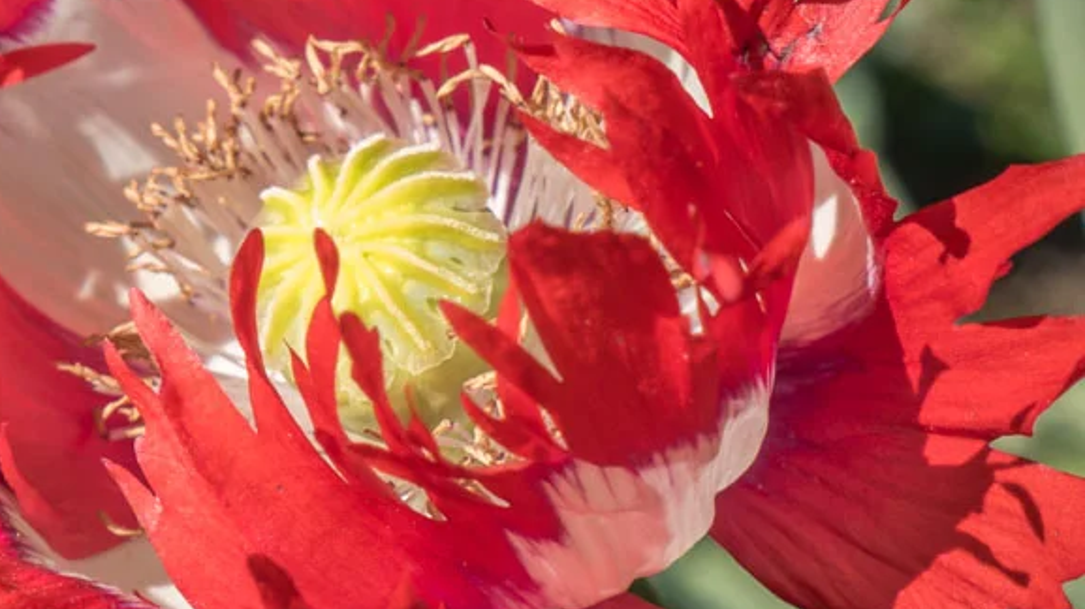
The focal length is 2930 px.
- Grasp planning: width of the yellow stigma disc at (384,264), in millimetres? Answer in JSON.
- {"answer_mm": 21}
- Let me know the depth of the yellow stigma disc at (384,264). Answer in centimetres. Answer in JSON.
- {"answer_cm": 23.2}
